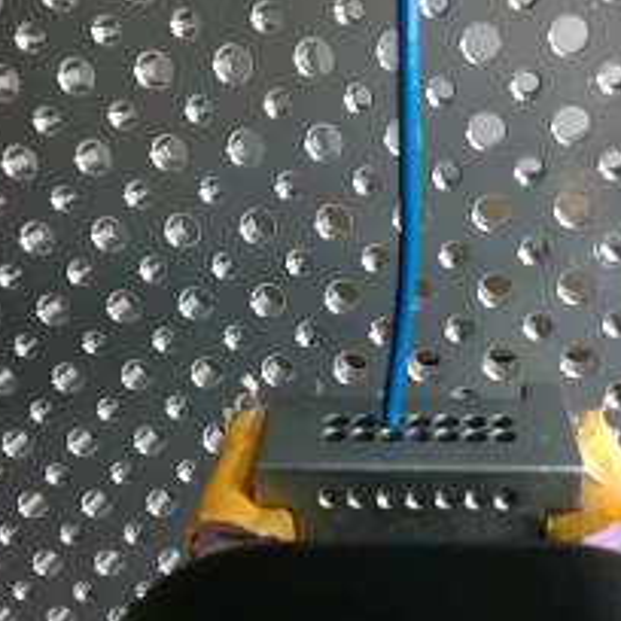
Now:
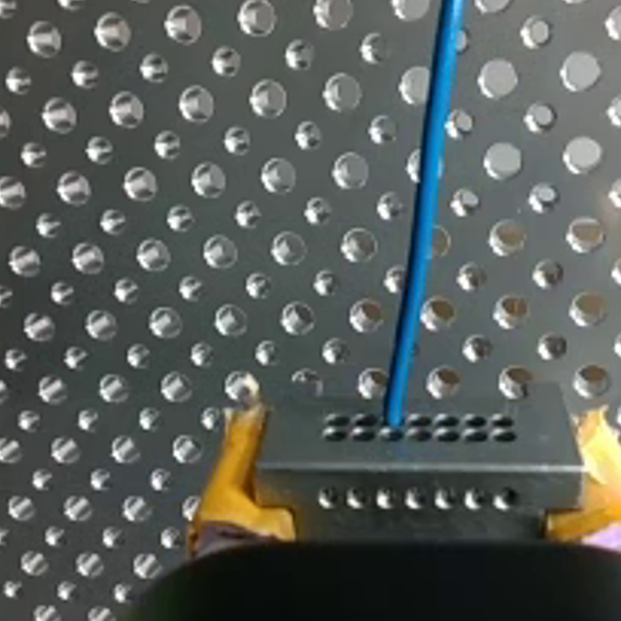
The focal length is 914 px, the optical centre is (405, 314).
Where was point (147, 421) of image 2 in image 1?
[105, 412]
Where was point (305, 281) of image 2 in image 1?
[276, 261]
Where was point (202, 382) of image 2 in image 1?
[165, 368]
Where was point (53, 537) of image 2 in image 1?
[6, 535]
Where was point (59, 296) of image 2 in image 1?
[6, 280]
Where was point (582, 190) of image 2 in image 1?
[570, 161]
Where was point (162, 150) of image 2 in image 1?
[117, 120]
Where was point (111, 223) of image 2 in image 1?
[61, 200]
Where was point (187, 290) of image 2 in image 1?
[147, 272]
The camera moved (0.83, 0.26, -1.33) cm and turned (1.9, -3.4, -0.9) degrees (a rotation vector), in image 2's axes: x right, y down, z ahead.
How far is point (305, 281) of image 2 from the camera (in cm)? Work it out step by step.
Match in image 1: (276, 261)
Lens distortion: small
With the camera's turn undone = (276, 261) rotated by (-1.9, 3.4, 0.9) degrees = (332, 290)
Disparity in x = 332 - 305 = 27 px
Pixels from centre = 332 - 405 = -73 px
Depth = (focal length * move right - pixels from centre * move ahead) / disparity = (914 * 0.83 - (-73) * (-1.33)) / 27 = (758.62 - 97.09) / 27 = 661.53 / 27 = 24.5 cm
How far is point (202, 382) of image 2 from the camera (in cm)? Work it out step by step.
Match in image 1: (165, 368)
Lens distortion: small
With the camera's turn undone = (165, 368) rotated by (-1.9, 3.4, 0.9) degrees = (221, 394)
Disparity in x = 221 - 202 = 19 px
Pixels from centre = 221 - 405 = -184 px
Depth = (focal length * move right - pixels from centre * move ahead) / disparity = (914 * 0.83 - (-184) * (-1.33)) / 19 = (758.62 - 244.72) / 19 = 513.9 / 19 = 27.0 cm
